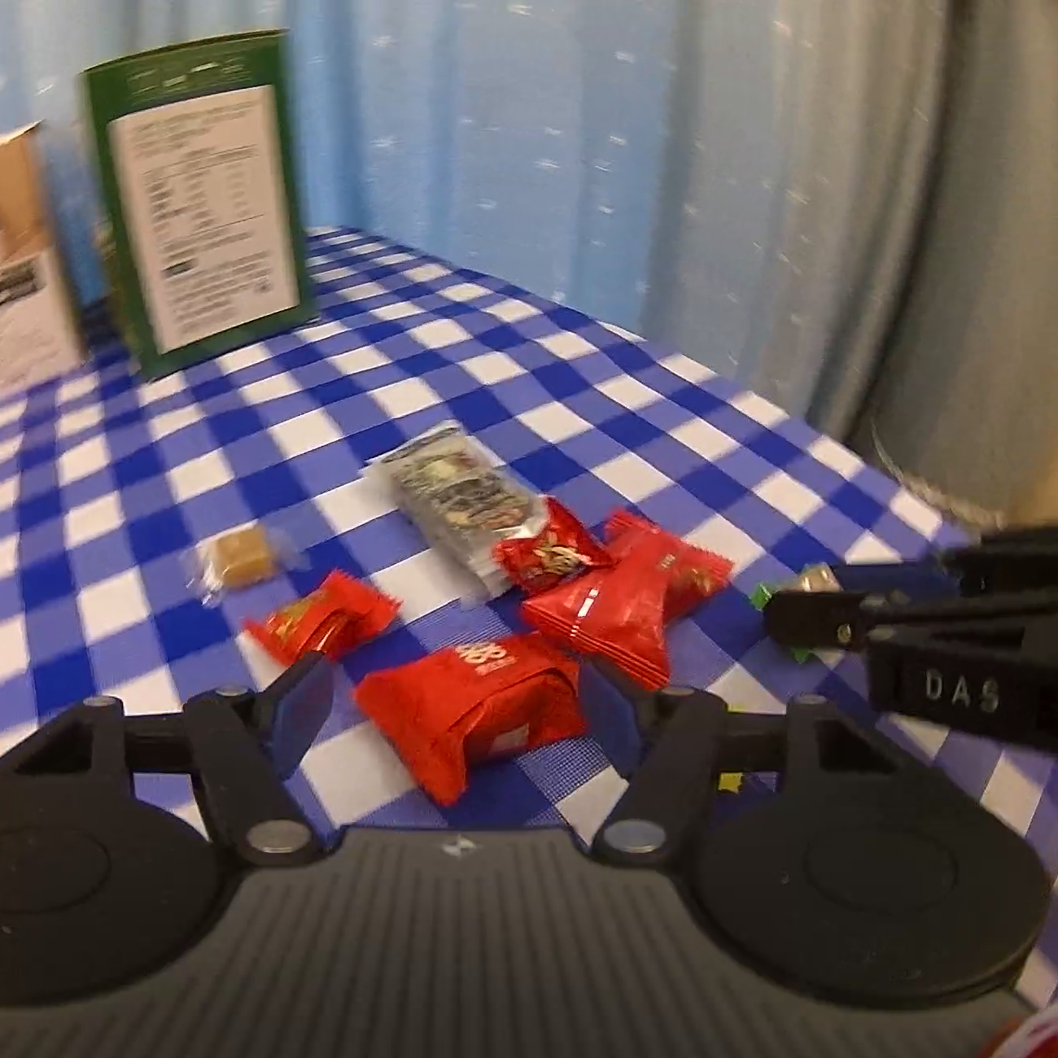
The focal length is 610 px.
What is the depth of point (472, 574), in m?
0.22
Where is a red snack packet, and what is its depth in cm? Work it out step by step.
Position in the image: (344, 611)
Endpoints: (309, 594), (344, 654)
Apparent size = √((344 − 309)² + (654 − 594)²) = 69 px
Actual size ≈ 2.3 cm
Depth = focal length × actual size ÷ apparent size = 610 × 2.3 ÷ 69 = 20.3 cm
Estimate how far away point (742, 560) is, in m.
0.23
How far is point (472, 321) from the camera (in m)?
0.38
